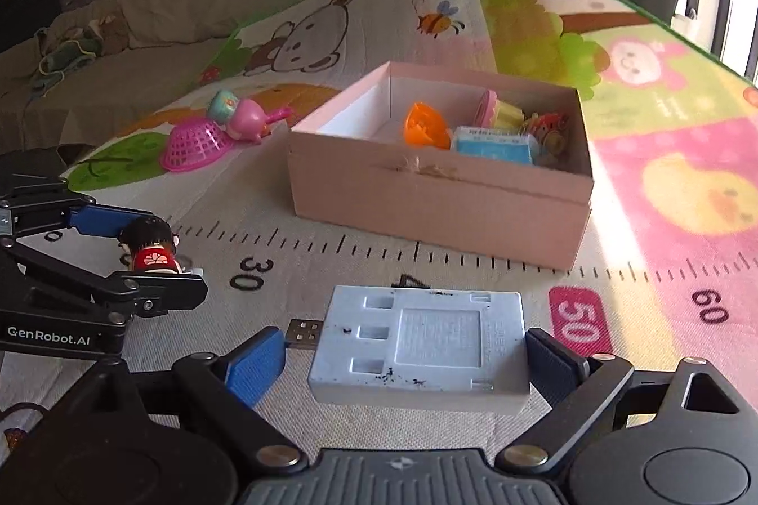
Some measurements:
Assuming the lens faces south, is the pink toy strainer west or east of the white charger? East.
If a hook dragged the pink toy strainer horizontally until it reached the nearer side edge of the picture, would it move left or right? Left.
Does the white charger fail to be nearer the lens than the pink toy strainer? No.
With fake shallow focus locked on the nearest part of the scene, which of the pink toy strainer or the white charger would look softer? The pink toy strainer.
